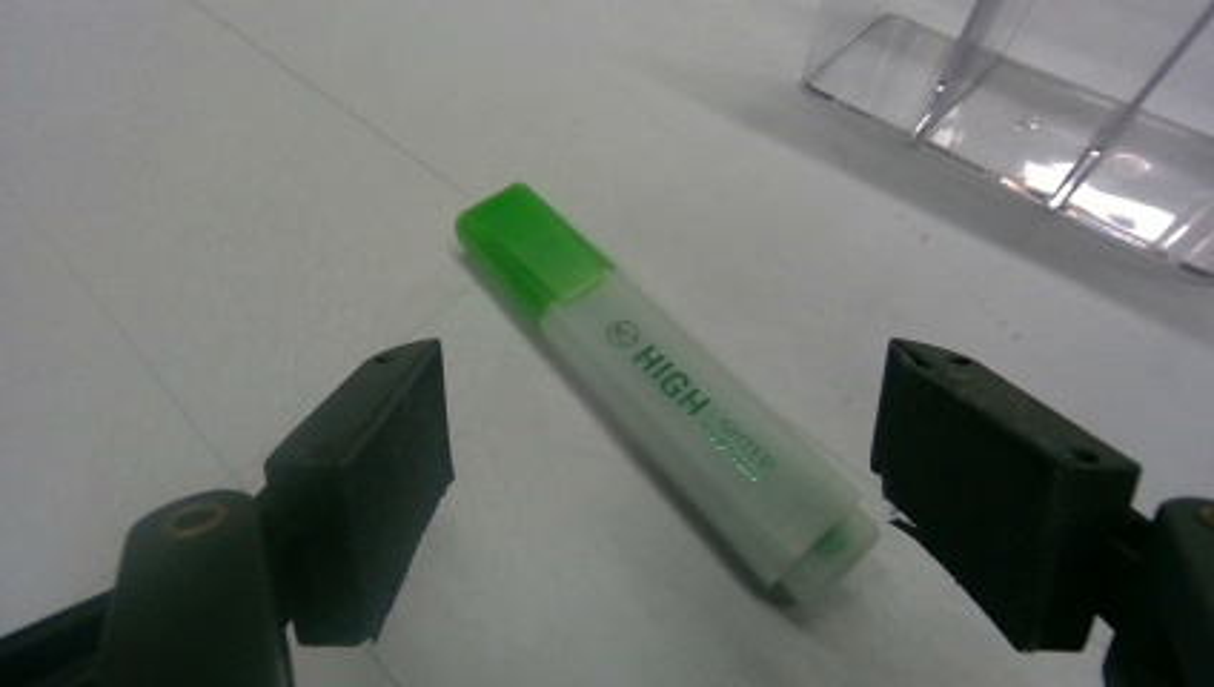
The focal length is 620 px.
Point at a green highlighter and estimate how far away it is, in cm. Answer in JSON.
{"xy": [674, 410], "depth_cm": 12.9}
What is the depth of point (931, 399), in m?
0.08
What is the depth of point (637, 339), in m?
0.14
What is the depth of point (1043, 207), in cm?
17.5
